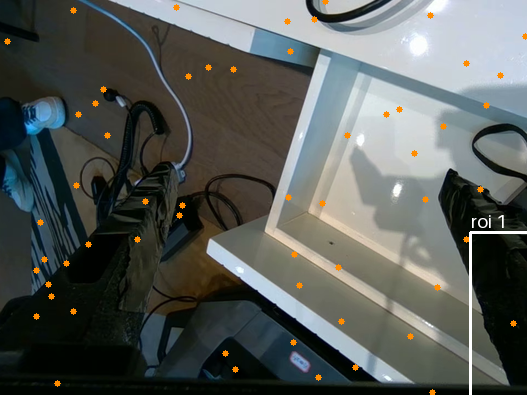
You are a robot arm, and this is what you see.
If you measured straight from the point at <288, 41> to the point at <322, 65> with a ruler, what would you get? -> about 0.034 meters
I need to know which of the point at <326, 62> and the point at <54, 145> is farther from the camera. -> the point at <54, 145>
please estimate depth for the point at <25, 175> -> about 1.611 meters
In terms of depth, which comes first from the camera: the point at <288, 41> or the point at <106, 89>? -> the point at <288, 41>
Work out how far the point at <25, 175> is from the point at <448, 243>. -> about 1.781 meters
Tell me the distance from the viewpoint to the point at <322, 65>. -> about 0.302 meters
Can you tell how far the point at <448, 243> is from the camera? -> about 0.330 meters
